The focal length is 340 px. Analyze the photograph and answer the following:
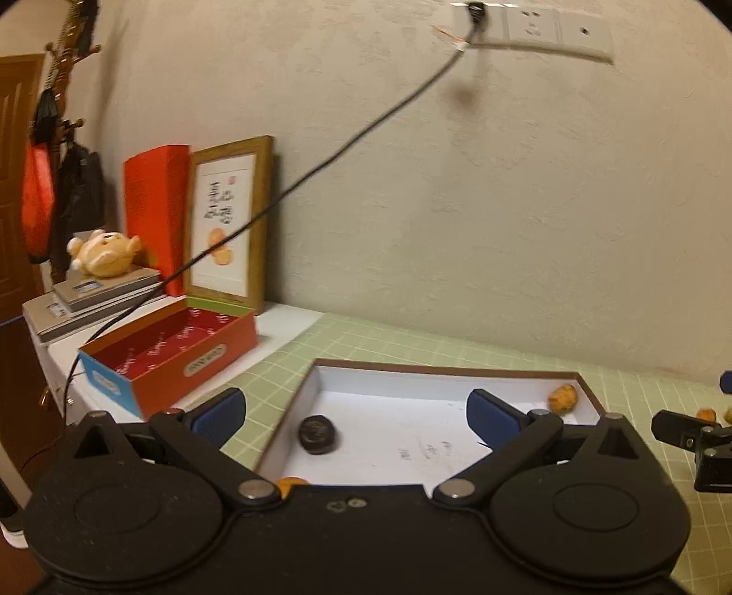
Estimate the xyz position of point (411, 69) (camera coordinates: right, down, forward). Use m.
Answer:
(0.086, -0.397, 0.456)

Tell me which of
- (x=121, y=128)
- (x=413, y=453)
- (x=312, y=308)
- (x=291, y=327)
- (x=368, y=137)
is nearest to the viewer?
(x=413, y=453)

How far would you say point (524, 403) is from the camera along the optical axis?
14.79 inches

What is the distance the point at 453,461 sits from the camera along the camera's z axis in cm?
30.1

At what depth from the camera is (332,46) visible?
493mm

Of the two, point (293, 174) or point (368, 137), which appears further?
point (293, 174)

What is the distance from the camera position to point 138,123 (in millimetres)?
805

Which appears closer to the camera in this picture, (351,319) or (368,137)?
(368,137)

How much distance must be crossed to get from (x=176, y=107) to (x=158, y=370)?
76.9 cm

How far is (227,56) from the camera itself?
1.943 ft

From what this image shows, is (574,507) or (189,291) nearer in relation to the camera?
(574,507)

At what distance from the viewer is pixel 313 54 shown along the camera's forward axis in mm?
514

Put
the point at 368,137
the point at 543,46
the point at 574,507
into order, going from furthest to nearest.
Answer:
1. the point at 368,137
2. the point at 543,46
3. the point at 574,507

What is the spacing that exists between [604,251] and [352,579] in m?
0.553

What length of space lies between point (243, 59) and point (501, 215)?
63.9cm

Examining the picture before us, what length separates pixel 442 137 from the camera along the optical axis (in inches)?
18.95

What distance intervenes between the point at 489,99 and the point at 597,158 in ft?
0.618

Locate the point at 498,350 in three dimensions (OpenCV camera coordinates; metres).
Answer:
(0.219, 0.064, 0.505)

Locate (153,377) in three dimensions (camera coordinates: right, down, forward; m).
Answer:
(-0.237, 0.077, 0.337)

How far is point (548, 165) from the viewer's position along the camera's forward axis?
42.2cm

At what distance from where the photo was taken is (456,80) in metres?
0.434

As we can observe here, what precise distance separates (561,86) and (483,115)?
0.141m

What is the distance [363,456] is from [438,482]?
0.077 meters
